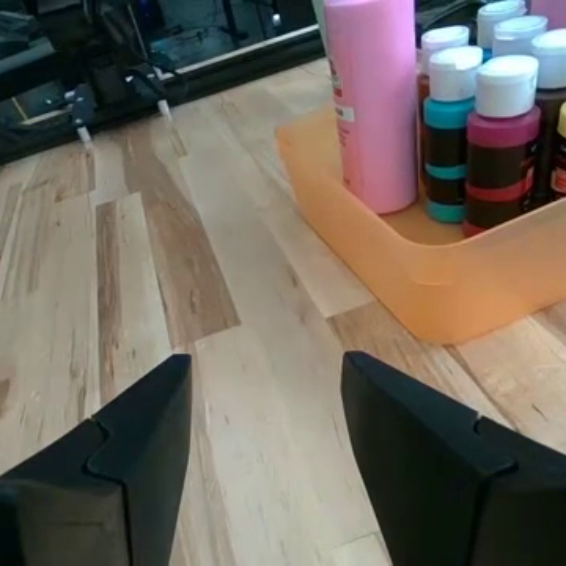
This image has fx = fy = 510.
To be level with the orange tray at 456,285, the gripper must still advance 109 millimeters.
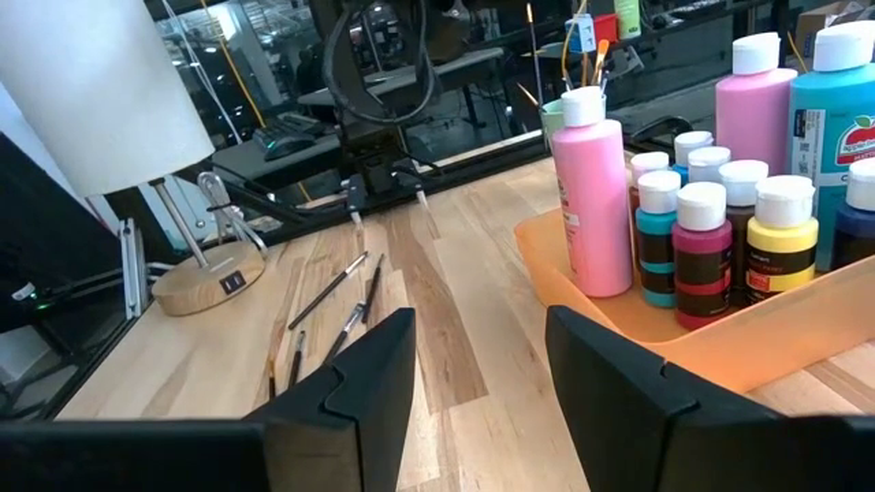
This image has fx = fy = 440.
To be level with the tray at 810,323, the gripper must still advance 112 millimeters.
